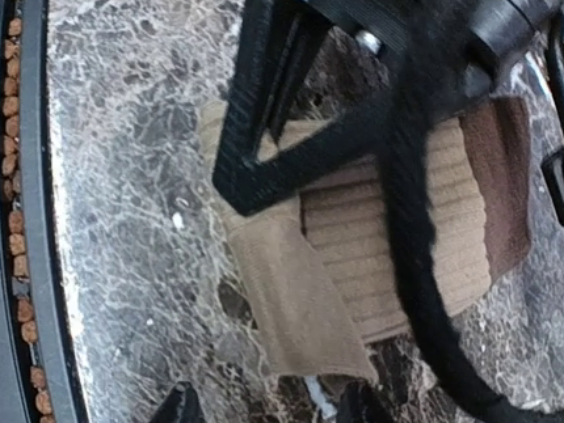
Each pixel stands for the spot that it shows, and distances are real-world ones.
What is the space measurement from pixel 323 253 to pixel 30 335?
0.104 m

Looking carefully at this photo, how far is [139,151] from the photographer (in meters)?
0.146

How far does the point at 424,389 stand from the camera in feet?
0.500

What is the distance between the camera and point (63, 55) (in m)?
0.146

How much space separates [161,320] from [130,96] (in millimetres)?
78

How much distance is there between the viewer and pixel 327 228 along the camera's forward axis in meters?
0.151

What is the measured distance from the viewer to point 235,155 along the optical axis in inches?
4.93

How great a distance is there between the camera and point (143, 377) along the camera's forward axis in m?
0.133

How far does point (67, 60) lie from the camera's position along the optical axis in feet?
0.479

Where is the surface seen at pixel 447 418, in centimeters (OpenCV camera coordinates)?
(6.5, 7.8, 15.2)

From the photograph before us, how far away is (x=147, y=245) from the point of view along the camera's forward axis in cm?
14.1

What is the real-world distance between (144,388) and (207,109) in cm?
9.6

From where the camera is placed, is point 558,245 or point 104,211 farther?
point 558,245

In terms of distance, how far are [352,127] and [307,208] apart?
0.049 m

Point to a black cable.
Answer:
(411, 263)

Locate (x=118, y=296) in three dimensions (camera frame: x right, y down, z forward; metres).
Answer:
(-0.052, 0.027, 0.136)

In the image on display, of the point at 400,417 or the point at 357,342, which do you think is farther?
the point at 400,417

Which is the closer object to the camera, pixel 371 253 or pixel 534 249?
pixel 371 253
